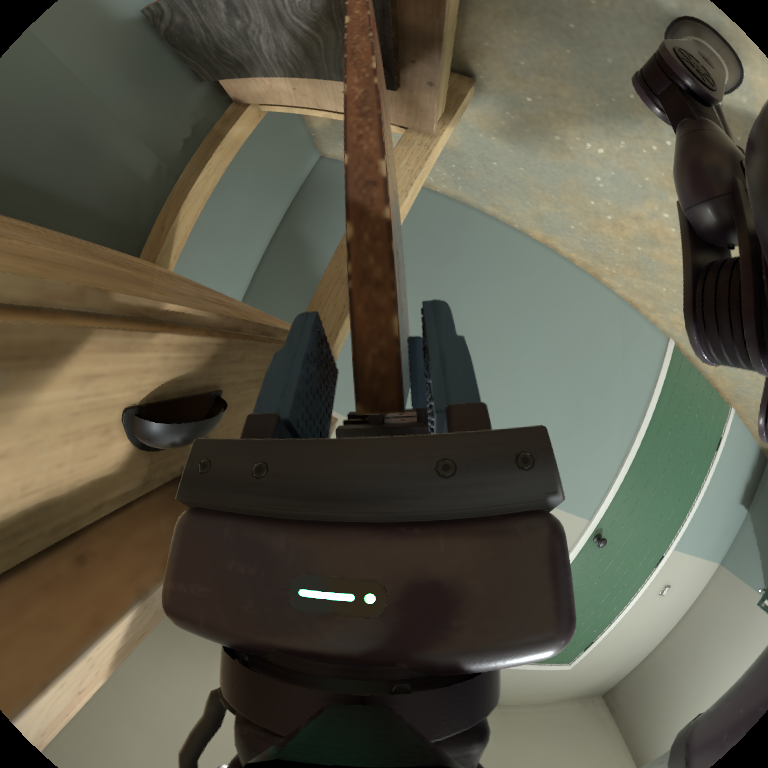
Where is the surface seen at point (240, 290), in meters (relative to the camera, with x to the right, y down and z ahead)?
(-0.562, -0.366, 1.061)

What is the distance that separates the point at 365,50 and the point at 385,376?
178 millimetres

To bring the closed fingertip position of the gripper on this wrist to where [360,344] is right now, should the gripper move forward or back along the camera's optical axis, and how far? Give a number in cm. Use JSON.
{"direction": "back", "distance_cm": 2.7}

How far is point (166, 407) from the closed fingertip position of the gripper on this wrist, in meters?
0.14

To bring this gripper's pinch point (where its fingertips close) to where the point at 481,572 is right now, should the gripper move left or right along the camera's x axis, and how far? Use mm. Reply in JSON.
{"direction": "right", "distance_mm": 22}

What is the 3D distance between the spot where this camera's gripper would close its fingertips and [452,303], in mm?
995

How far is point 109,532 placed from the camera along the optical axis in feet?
0.37

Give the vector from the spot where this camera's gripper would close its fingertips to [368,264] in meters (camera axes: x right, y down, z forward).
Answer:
(-0.002, -0.023, -0.029)

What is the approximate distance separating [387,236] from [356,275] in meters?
0.02

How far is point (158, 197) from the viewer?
1.600ft

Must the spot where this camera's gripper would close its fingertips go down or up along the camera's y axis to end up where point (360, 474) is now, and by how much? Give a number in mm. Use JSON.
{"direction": "down", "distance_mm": 39}

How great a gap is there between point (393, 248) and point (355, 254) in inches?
0.54

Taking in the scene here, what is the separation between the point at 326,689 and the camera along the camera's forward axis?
0.03 m

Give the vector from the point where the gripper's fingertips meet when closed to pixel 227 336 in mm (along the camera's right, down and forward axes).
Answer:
(-114, -17, 76)

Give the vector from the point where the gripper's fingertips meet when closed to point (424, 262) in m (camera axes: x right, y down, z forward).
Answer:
(0.152, -0.427, 0.918)

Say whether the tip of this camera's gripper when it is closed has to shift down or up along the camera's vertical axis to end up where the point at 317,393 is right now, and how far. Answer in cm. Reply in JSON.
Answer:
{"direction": "down", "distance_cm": 2.3}

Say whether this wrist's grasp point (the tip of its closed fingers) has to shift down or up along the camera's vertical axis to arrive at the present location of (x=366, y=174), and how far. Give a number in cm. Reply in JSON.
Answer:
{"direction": "up", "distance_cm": 6.2}

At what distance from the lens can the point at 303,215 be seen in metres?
1.06

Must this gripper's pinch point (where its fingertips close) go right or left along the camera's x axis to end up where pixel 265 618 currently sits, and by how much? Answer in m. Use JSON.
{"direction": "left", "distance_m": 0.019}

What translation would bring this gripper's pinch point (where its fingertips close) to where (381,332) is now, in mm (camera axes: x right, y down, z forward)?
(3, 2, -28)
